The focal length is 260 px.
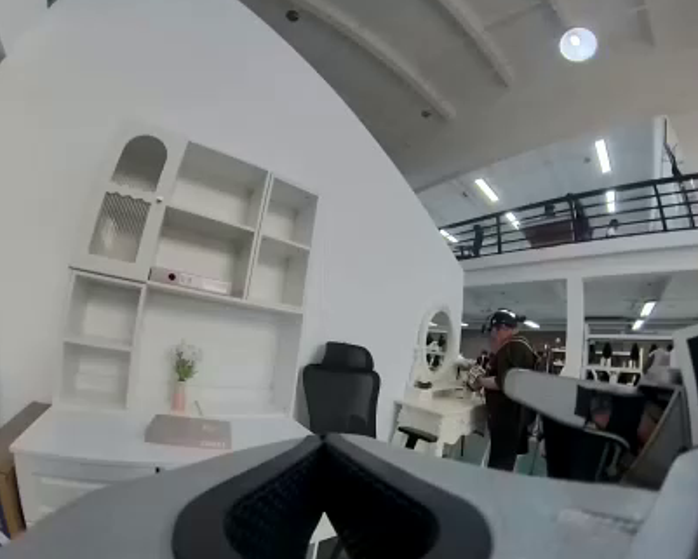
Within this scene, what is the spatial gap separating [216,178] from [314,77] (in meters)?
1.26

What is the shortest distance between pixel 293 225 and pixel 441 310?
1.66 metres

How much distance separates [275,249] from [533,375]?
1307mm

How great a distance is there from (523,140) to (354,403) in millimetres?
5732

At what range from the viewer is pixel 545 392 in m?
0.16

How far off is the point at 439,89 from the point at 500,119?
1.40 meters

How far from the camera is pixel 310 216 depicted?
1.41 m

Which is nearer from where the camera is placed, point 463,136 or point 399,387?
point 399,387

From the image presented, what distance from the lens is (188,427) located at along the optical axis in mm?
695

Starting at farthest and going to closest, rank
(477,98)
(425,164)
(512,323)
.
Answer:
1. (425,164)
2. (477,98)
3. (512,323)

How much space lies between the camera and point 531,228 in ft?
14.66

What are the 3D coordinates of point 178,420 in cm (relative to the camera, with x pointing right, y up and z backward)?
(-59.5, -48.7, -73.0)

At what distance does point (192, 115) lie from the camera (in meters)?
1.19

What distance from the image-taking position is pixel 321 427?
1325 millimetres

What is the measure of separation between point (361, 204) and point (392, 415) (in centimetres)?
167.6

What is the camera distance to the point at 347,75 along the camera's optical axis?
447.2cm

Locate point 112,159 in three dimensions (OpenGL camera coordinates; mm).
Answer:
(-909, 497, -763)

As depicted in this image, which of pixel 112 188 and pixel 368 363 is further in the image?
pixel 368 363

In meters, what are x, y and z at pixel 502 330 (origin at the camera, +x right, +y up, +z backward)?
(1.286, -0.402, -2.017)

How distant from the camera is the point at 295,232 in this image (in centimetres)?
150.7

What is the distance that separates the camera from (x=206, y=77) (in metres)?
1.25

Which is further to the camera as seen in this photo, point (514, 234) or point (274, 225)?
point (514, 234)

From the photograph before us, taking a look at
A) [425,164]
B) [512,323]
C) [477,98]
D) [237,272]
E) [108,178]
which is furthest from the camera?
[425,164]
